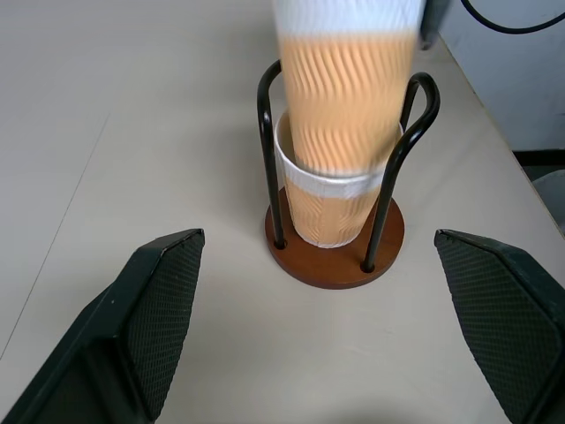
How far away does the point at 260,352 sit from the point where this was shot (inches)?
Approx. 8.7 inches
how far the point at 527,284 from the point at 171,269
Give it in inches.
Approx. 2.9 inches
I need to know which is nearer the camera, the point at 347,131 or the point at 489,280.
The point at 489,280
